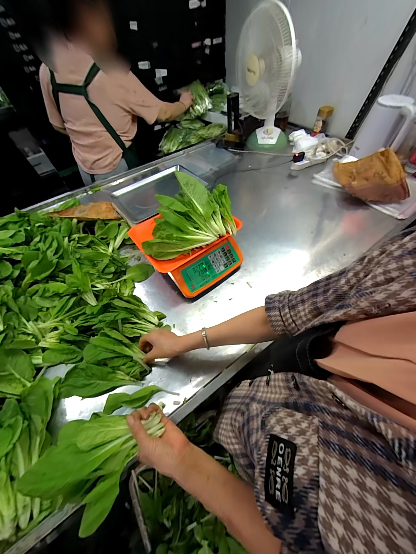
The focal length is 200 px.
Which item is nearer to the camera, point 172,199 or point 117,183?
point 172,199

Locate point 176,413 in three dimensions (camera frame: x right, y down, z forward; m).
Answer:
(-0.067, 0.293, 0.423)

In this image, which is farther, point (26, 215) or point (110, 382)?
point (26, 215)

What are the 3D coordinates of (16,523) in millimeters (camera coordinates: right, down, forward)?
(-341, 439, 352)

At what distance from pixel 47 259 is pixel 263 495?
2.226 feet

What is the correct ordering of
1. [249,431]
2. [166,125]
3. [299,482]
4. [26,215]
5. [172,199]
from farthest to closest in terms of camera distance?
[166,125] > [26,215] > [172,199] > [249,431] > [299,482]

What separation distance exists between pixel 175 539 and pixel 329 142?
5.856ft

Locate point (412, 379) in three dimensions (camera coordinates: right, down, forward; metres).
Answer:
(0.143, 0.071, 0.138)

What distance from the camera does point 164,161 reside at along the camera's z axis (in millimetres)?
1080

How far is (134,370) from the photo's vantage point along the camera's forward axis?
47.5cm

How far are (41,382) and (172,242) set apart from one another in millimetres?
455

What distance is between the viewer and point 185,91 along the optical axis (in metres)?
1.193

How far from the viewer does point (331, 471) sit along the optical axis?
0.151 meters

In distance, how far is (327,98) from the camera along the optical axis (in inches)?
49.50

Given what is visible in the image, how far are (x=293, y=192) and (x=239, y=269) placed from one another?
2.151 feet

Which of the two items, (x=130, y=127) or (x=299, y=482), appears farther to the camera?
(x=130, y=127)

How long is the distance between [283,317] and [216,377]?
0.230m

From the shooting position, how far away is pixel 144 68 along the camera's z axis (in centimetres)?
115.0

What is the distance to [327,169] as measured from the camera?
924mm

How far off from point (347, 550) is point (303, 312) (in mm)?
237

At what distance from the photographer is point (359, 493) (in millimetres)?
132

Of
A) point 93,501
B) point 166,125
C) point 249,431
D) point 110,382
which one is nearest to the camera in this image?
point 249,431

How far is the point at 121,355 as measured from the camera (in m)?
0.481
